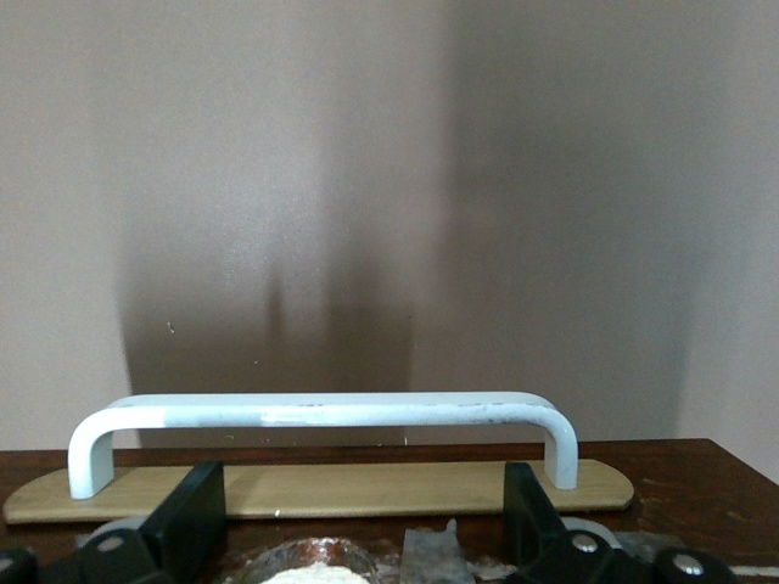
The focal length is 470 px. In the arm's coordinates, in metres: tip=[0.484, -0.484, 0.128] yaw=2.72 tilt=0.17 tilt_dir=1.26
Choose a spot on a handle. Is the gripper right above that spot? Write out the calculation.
Handle: at (319, 411)
Spot straight below the gripper: (363, 475)
Gap right in the picture ≈ -0.014 m
Gap up in the picture ≈ 0.026 m
Picture right, in the arm's axes = (cos(yaw), sin(yaw)) = (cos(2.72), sin(2.72)) = (-0.912, 0.409)
Picture up, in the arm's axes = (-sin(yaw), cos(yaw)) = (-0.409, -0.912)
Move = gap right × picture right + gap up × picture up = -0.014 × (-0.912, 0.409) + 0.026 × (-0.409, -0.912) = (0.002, -0.029) m
Goal = tip + move = (0.484, -0.484) + (0.002, -0.029) = (0.486, -0.513) m
Length of the move = √(0.002² + (-0.029)²) = 0.029 m
Lined up (within 0.02 m)? 0.029 ≥ 0.02, so no
